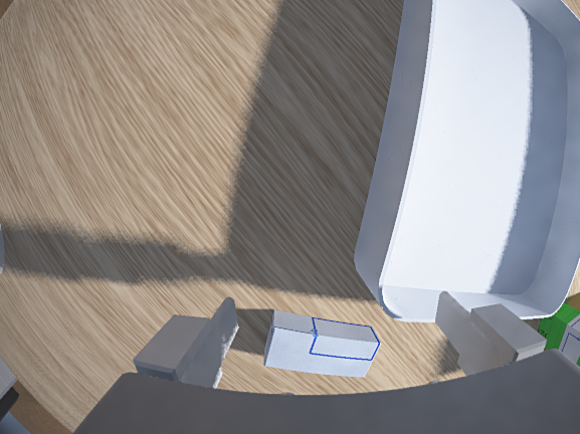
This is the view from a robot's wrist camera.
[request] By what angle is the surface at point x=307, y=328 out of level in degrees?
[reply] Roughly 89°.
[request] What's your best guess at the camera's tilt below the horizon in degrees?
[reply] Roughly 79°.
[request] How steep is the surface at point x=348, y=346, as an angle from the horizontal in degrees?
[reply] Roughly 2°.
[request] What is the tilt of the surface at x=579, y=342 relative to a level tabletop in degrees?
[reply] Roughly 90°.
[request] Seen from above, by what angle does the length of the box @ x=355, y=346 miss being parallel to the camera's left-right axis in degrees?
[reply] Roughly 15°.
